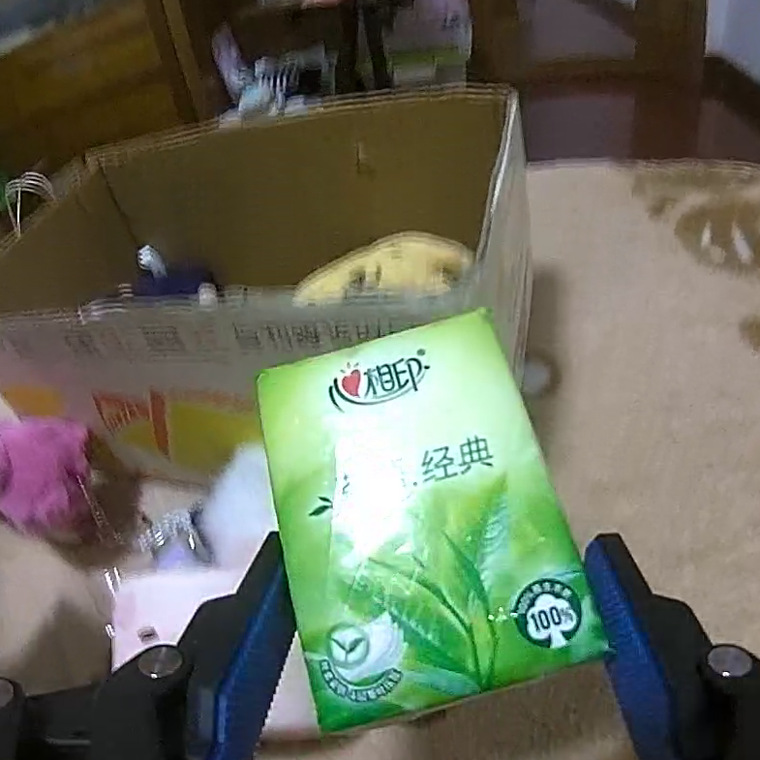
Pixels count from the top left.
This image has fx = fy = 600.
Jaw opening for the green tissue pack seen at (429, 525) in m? 0.05 m
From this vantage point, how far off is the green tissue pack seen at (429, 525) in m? 0.10 m
